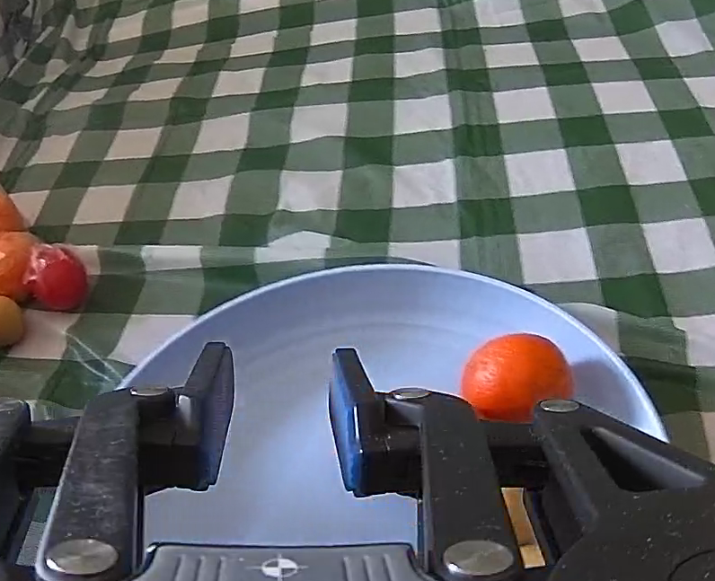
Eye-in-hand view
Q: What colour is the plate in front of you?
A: Light blue
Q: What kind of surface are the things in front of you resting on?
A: They are on a surface covered with a green and white checked cloth.
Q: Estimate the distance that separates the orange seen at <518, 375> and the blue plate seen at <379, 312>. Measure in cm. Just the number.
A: 7.4
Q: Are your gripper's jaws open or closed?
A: Open
